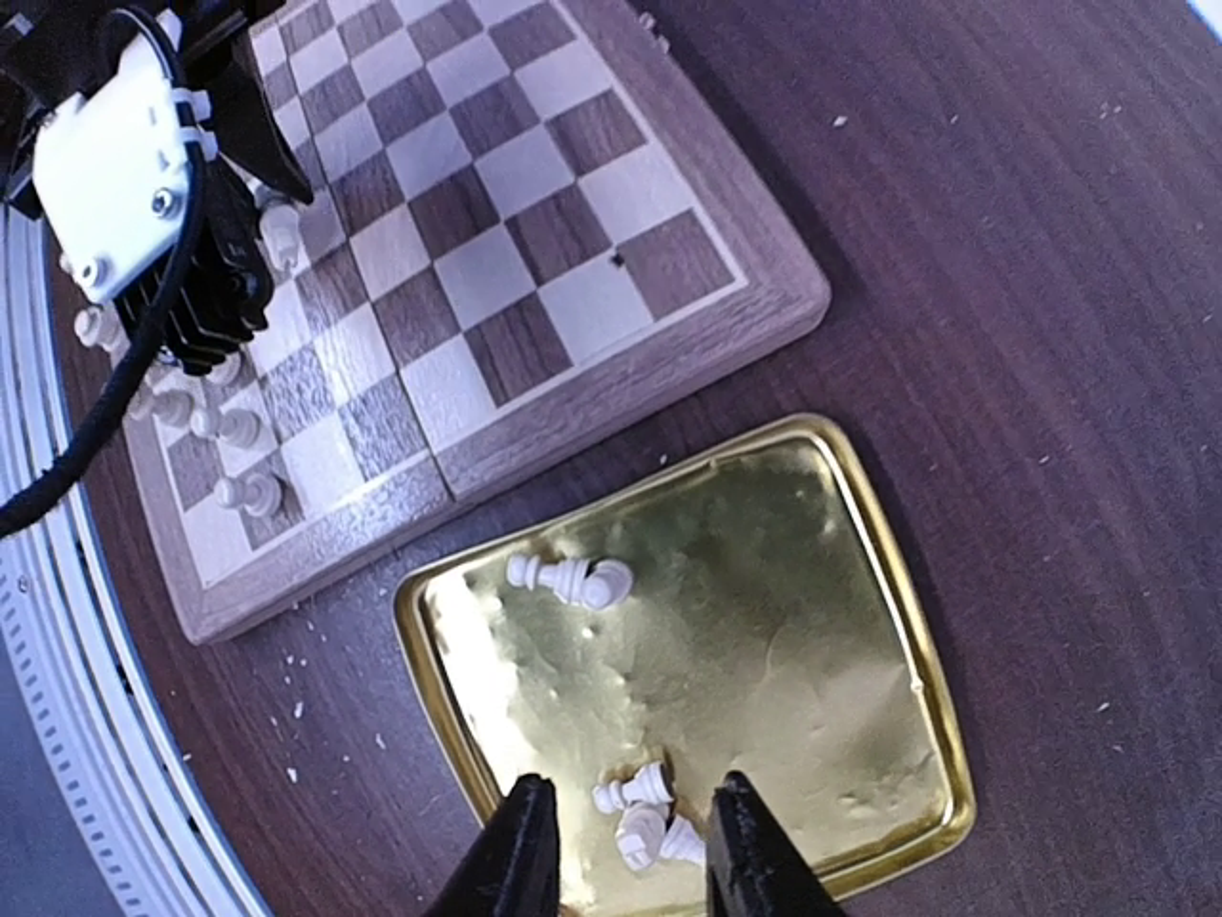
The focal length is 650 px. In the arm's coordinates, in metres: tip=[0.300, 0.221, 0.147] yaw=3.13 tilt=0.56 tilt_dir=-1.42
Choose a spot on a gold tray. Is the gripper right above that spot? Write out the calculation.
Gold tray: pixel (898, 574)
Where the gripper would land: (667, 660)
Gap right in the picture ~ 0.083 m
Gap up in the picture ~ 0.028 m
Picture right, in the arm's axes = (cos(yaw), sin(yaw)) = (cos(3.13), sin(3.13)) = (-1.000, 0.012)
Picture up, in the arm's axes = (-sin(yaw), cos(yaw)) = (-0.012, -1.000)
Move = gap right * picture right + gap up * picture up = 0.083 * (-1.000, 0.012) + 0.028 * (-0.012, -1.000) = (-0.083, -0.027) m
Goal = tip + move = (0.300, 0.221) + (-0.083, -0.027) = (0.217, 0.194) m
Distance to move = sqrt((-0.083)**2 + (-0.027)**2) = 0.087 m
Lined up (within 0.02 m)? 0.087 >= 0.02, so no
